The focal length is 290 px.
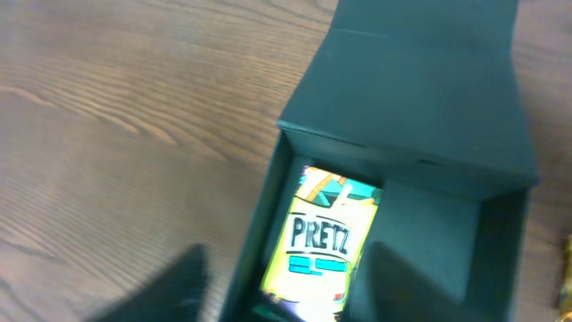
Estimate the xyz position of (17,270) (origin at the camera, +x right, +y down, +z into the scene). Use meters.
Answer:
(-0.337, 0.141, 0.365)

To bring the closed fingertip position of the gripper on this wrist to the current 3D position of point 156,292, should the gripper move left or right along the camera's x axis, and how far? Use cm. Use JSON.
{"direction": "left", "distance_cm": 2.8}

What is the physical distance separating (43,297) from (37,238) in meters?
0.07

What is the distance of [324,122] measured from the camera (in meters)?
0.25

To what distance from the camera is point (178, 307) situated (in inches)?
2.99

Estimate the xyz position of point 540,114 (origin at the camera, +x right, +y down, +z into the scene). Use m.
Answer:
(0.261, -0.045, 0.291)

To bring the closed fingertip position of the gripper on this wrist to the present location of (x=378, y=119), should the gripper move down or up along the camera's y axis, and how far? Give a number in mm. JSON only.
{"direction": "up", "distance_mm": 70}

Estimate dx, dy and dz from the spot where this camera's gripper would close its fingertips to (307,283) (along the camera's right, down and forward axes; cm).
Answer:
(2.2, 7.8, 16.7)

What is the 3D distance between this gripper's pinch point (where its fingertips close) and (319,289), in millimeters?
185

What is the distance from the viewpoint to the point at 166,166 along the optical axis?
0.36 meters

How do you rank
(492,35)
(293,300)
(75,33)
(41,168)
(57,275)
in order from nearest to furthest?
(293,300) → (492,35) → (57,275) → (41,168) → (75,33)

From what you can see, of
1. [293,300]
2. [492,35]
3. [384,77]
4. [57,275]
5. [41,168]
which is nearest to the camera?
[293,300]

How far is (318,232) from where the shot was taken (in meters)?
0.27

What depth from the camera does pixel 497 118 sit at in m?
0.25

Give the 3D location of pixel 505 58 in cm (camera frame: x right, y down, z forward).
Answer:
(23.7, -10.8, 30.6)

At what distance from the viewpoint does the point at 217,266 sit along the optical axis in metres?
0.32

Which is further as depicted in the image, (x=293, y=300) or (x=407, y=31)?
(x=407, y=31)

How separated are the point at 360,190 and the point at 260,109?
0.16m

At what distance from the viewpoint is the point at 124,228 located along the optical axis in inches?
13.79

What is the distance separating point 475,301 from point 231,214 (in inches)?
9.58

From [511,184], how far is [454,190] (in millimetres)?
56

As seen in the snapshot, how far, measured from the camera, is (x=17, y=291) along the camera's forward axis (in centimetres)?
35.7

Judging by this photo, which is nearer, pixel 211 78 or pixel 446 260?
pixel 446 260

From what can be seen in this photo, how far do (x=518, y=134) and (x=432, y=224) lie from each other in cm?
10.8

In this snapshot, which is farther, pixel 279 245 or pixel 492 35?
pixel 492 35

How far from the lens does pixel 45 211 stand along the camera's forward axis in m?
0.38

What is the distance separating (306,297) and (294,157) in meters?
0.14
